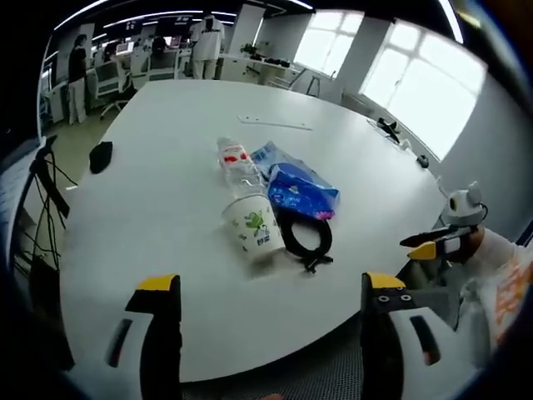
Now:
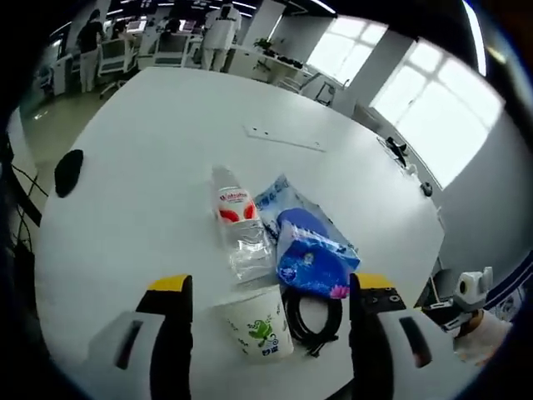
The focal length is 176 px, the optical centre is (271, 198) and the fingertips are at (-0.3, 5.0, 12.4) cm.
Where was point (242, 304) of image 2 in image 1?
[239, 202]
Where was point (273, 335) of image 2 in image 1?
[264, 226]
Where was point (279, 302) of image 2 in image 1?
[269, 206]
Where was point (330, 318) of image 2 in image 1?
[322, 242]
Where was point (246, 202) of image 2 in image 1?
[242, 151]
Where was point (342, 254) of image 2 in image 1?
[323, 188]
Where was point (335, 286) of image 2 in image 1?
[320, 212]
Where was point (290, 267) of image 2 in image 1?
[279, 194]
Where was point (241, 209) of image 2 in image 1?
[238, 154]
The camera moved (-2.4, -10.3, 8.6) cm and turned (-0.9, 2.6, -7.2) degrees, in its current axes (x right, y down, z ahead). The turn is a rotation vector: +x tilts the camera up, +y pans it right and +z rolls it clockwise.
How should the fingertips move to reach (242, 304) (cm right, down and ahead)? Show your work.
In image 1: (239, 202)
Lens distortion: too large to triangulate
Depth by eye ≈ 14.1 cm
Right of the camera ≈ -2.7 cm
Down from the camera ≈ 9.9 cm
Offset = (right, down, depth) - fingertips = (-2.7, 9.9, 14.1) - (-0.3, 5.0, 12.4) = (-2.4, 4.9, 1.7) cm
Would the fingertips close on that exact spot? no
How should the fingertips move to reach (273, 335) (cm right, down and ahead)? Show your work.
In image 1: (264, 226)
Lens distortion: too large to triangulate
Depth by eye ≈ 13.3 cm
Right of the camera ≈ 0.2 cm
Down from the camera ≈ 13.3 cm
Offset = (right, down, depth) - fingertips = (0.2, 13.3, 13.3) - (-0.3, 5.0, 12.4) = (0.5, 8.3, 0.9) cm
Would the fingertips close on that exact spot? no
